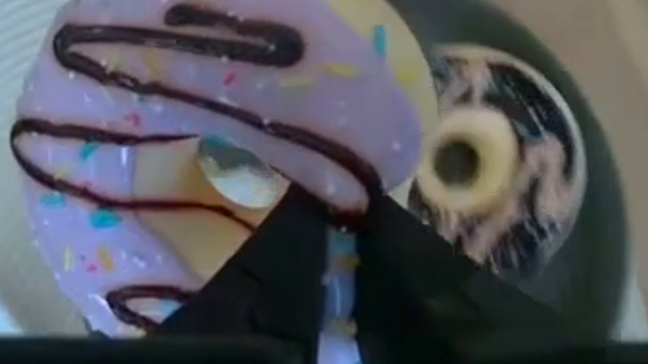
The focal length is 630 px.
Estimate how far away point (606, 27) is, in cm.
22.9
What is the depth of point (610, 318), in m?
0.20
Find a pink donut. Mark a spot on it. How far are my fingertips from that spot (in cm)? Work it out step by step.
Where the fingertips would meet: pixel (327, 228), depth ≈ 10.9 cm
Pink donut: pixel (185, 48), depth ≈ 9.7 cm
Ahead = object depth - fingertip depth = 9.7 - 10.9 = -1.2 cm
Right of the fingertips ≈ -2.3 cm
Down from the fingertips ≈ -3.0 cm
Distance = √(ahead² + right² + down²) = √((-1.2)² + (-2.3)² + (-3.0)²) = 4.0 cm
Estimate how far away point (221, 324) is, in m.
0.06
